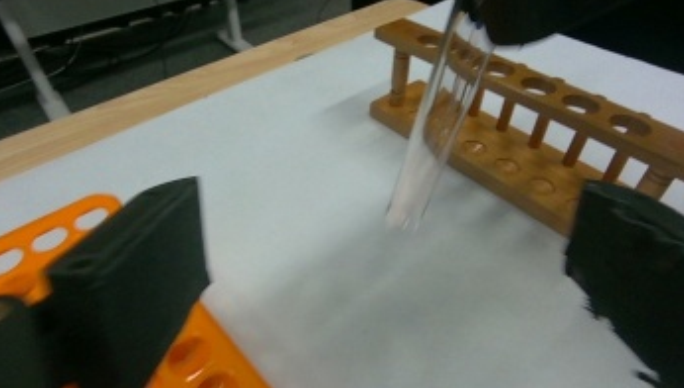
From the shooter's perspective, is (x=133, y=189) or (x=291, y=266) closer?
(x=291, y=266)

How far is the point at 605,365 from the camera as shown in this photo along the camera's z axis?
232 millimetres

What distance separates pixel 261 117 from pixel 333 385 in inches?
10.04

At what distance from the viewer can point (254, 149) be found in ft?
1.21

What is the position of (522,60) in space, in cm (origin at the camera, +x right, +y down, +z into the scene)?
(20.5, -15.1, 48.0)

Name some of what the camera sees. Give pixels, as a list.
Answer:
- wooden tube rack (560, 133)

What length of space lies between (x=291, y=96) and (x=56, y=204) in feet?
0.73

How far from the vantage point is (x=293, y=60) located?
1.724 ft

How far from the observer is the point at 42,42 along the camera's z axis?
1.80 meters

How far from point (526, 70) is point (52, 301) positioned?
0.30m

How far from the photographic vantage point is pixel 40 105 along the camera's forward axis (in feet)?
5.19

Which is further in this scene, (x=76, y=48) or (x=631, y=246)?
(x=76, y=48)

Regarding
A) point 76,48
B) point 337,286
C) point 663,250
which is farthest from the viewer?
point 76,48

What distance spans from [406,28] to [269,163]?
0.16 m

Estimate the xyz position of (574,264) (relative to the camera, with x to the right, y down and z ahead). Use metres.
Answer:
(0.048, 0.014, 0.088)

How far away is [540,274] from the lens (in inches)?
10.82

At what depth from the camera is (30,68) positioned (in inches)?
55.90

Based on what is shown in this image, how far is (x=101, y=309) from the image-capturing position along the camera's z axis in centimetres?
6.2
